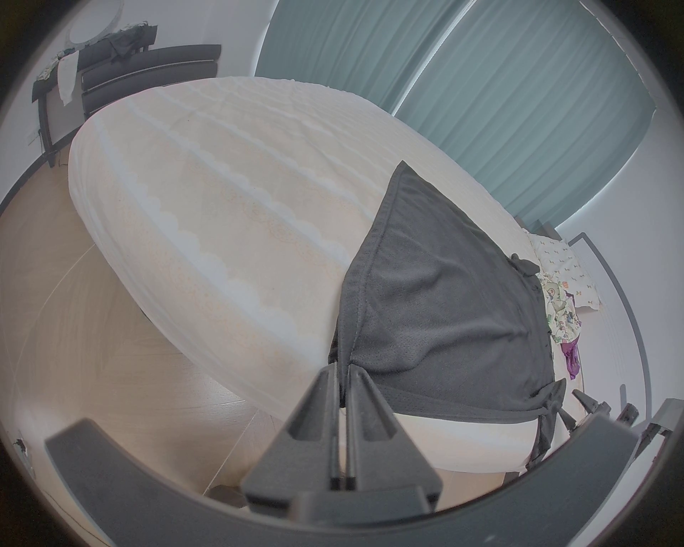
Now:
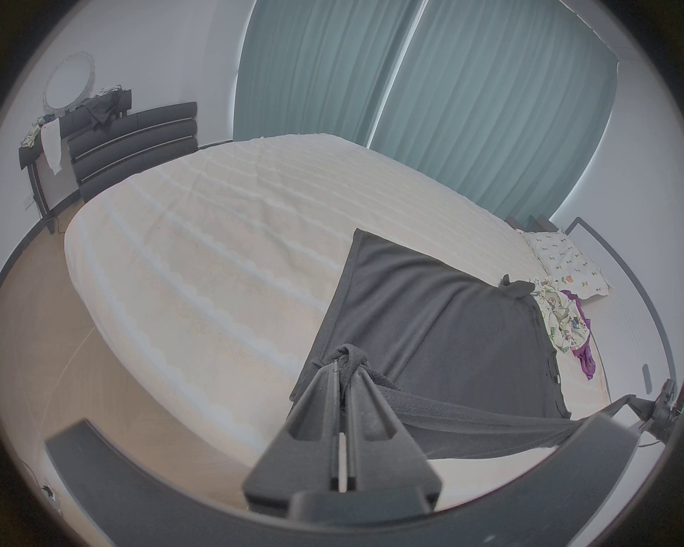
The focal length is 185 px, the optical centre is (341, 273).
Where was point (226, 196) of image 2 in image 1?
[262, 110]
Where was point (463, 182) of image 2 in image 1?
[480, 171]
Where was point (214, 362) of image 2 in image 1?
[244, 233]
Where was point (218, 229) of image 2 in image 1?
[256, 129]
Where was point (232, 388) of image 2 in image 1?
[264, 264]
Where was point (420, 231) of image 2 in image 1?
[445, 191]
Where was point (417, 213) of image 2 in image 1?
[441, 177]
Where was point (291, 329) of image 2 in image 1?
[336, 220]
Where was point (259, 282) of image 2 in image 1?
[301, 175]
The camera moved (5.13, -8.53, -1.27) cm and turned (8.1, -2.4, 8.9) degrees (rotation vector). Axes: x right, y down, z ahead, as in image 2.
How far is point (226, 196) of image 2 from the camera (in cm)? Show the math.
In image 1: (262, 110)
Lens distortion: too large to triangulate
Estimated depth ≈ 31.9 cm
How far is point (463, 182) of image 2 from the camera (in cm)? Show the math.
In image 1: (480, 171)
Lens distortion: too large to triangulate
Estimated depth ≈ 127.7 cm
